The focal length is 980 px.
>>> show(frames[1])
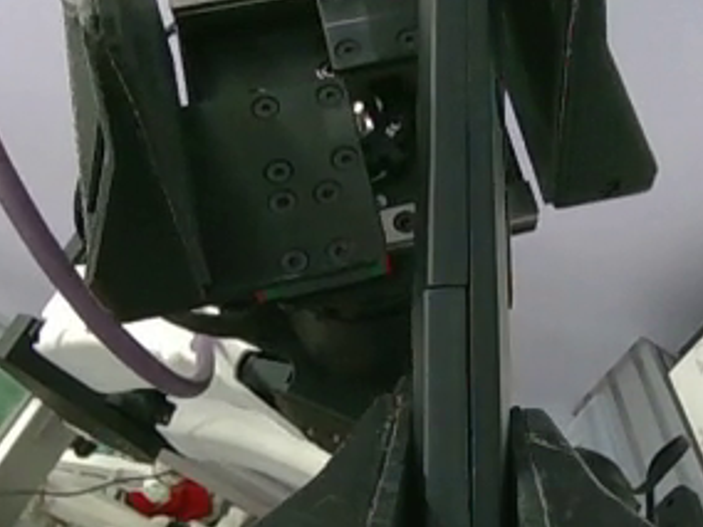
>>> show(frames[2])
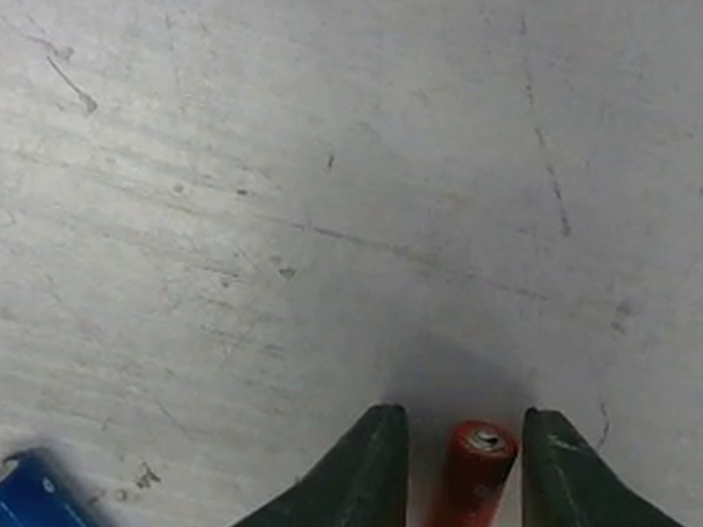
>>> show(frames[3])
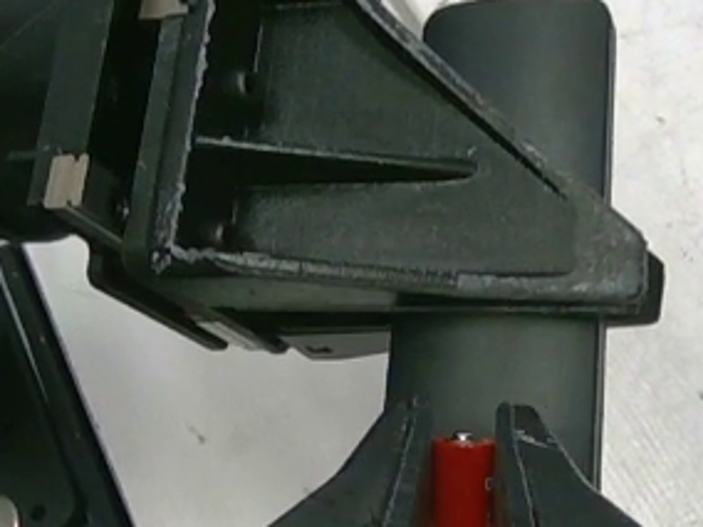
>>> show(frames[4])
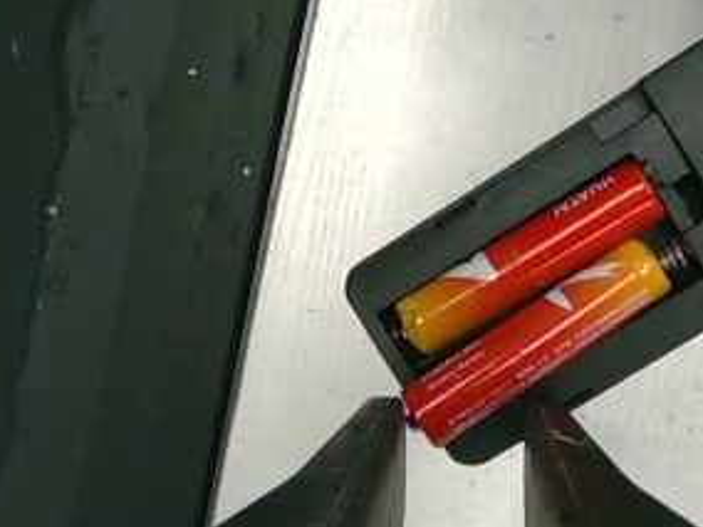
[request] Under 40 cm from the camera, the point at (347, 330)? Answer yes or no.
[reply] yes
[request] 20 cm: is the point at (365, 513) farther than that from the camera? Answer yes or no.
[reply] no
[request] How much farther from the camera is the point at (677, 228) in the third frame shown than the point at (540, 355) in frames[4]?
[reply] 24.8 cm
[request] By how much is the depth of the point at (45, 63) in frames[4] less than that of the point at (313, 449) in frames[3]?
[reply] 6.4 cm
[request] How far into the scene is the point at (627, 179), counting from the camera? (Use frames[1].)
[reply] approximately 19.8 cm
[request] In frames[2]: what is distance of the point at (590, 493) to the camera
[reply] approximately 10.0 cm
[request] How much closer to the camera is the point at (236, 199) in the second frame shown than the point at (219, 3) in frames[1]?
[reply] 11.8 cm
